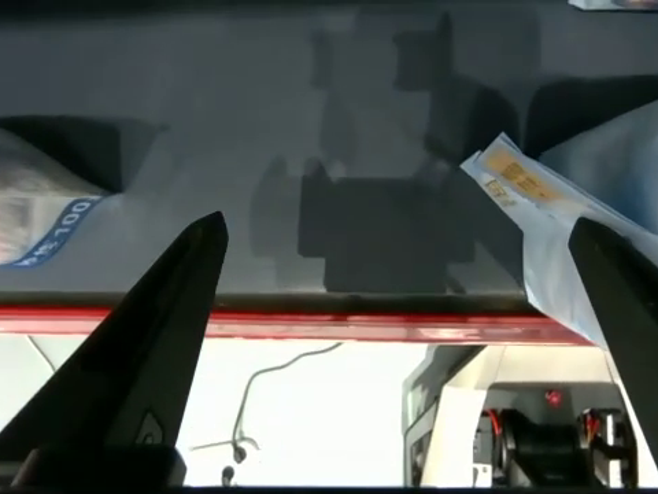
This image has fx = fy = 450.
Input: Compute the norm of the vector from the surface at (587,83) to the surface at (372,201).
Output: About 10.4 centimetres.
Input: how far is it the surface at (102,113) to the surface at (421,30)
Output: 14.6 centimetres or so.
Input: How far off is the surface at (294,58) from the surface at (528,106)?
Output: Estimated: 10.3 centimetres.
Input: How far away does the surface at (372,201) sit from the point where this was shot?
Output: About 19.7 centimetres.
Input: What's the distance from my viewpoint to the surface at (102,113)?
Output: Somewhere near 21.4 centimetres.
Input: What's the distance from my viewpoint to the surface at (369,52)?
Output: The surface at (369,52) sits about 19.5 centimetres away.
